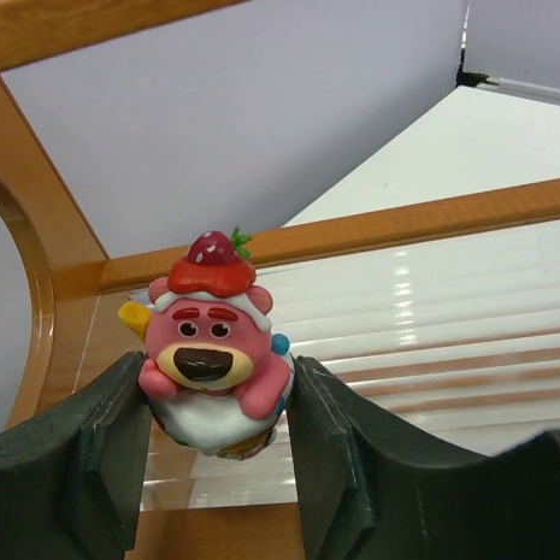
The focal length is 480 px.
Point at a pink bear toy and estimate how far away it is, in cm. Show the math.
Position in the image: (217, 382)
Edges: (139, 374), (270, 331)
Size in pixels = √((270 - 139)² + (374 - 331)²) = 138 px
Actual size ≈ 3.2 cm
Distance = focal length × actual size / size in pixels = 480 × 3.2 / 138 = 11.1 cm
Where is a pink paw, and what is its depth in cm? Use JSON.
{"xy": [158, 385], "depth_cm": 11.0}
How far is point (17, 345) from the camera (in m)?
0.399
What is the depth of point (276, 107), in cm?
44.1
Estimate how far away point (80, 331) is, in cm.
20.6
